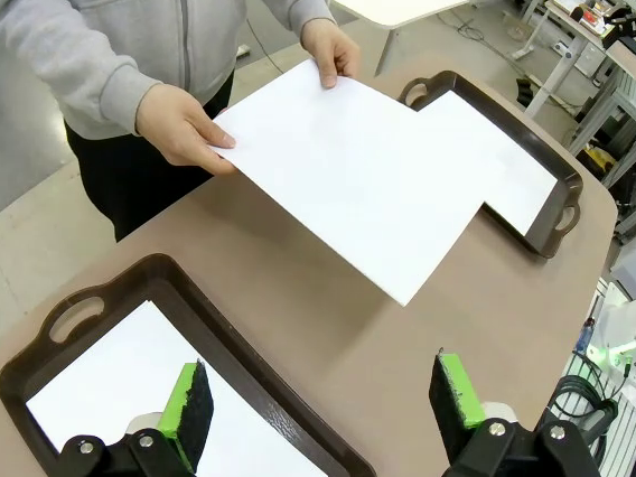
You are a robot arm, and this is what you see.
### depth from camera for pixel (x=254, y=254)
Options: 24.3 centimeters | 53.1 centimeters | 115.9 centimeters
53.1 centimeters

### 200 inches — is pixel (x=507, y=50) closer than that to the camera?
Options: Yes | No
Yes

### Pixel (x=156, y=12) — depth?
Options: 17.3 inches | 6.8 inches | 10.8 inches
17.3 inches

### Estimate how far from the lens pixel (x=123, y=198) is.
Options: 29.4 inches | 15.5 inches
29.4 inches

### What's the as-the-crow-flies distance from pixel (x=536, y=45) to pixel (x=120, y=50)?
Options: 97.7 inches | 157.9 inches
157.9 inches

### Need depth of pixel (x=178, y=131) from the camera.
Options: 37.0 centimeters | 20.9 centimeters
37.0 centimeters

